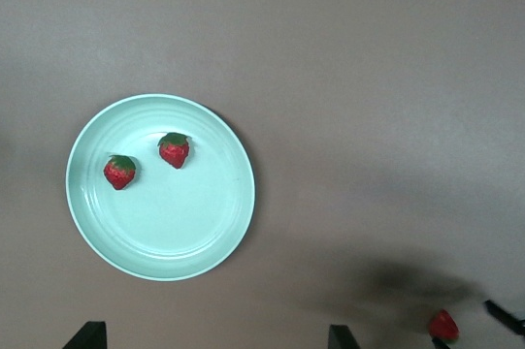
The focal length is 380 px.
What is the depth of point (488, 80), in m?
0.375
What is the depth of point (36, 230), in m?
0.433
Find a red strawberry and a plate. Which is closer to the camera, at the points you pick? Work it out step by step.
Red strawberry: pixel (173, 145), depth ≈ 37.1 cm
Plate: pixel (177, 221), depth ≈ 41.6 cm
Compare the depths: 37.1 < 41.6
Closer to the camera: red strawberry
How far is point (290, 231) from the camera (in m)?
0.419
